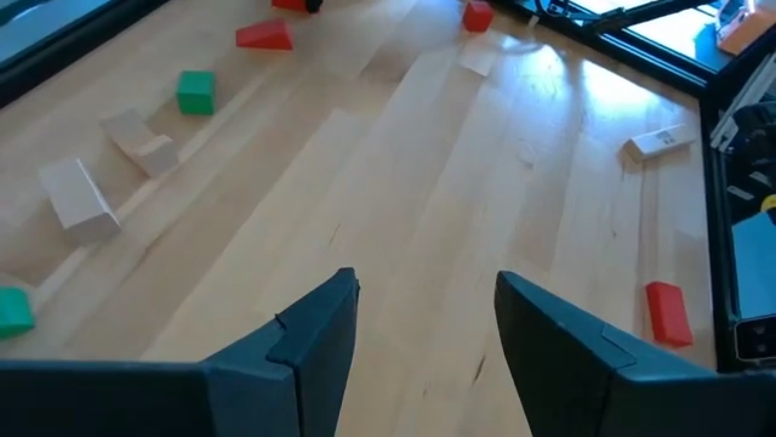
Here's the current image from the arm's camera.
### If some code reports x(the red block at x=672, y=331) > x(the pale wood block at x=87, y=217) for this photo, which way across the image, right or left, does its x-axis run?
Right.

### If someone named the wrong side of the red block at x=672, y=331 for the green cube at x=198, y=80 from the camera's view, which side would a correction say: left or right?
Left.

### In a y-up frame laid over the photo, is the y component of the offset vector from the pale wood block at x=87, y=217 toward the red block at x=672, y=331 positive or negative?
Negative.

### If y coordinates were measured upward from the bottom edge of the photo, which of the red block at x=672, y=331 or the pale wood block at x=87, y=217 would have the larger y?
The pale wood block.

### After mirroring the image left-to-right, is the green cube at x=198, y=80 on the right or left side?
Right.

